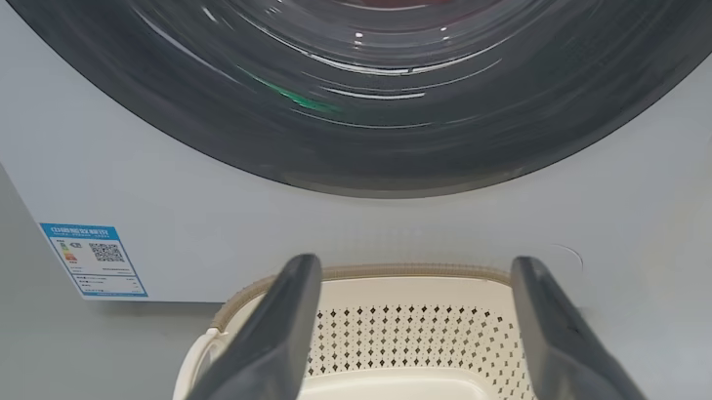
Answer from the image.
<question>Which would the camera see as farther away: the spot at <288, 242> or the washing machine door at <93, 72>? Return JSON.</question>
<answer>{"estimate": "spot at <288, 242>"}</answer>
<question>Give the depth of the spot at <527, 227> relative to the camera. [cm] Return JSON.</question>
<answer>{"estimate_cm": 41.9}</answer>
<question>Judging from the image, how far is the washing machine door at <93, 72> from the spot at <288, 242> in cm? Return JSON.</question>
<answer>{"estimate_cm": 20.2}</answer>
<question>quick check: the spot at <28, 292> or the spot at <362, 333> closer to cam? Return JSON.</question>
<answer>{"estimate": "spot at <362, 333>"}</answer>
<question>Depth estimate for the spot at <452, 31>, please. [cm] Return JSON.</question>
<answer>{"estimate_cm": 31.8}</answer>
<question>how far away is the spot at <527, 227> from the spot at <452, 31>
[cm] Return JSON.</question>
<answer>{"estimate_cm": 19.4}</answer>
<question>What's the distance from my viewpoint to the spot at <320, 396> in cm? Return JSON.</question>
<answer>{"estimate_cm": 44.8}</answer>
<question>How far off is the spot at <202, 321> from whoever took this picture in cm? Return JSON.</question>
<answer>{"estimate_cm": 51.0}</answer>
